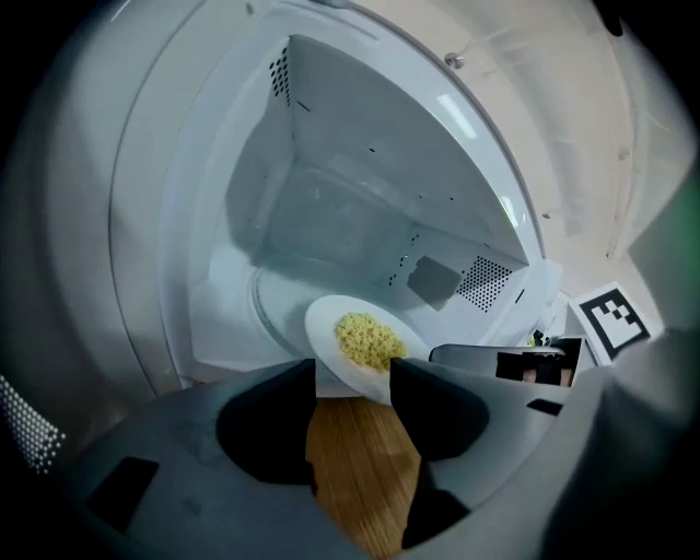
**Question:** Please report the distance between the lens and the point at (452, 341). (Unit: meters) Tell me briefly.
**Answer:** Looking through the camera, the point at (452, 341) is about 0.211 m away.

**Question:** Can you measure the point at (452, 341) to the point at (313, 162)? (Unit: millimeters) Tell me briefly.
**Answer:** distance from the point at (452, 341) to the point at (313, 162) is roughly 355 mm

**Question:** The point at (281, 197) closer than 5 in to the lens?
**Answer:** No

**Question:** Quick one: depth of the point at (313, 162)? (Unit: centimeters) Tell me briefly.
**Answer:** From the lens, the point at (313, 162) is about 23.8 cm away.

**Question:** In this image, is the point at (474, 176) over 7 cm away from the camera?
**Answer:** Yes

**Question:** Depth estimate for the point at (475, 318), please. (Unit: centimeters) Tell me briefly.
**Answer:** The point at (475, 318) lies at roughly 19.3 cm from the camera.

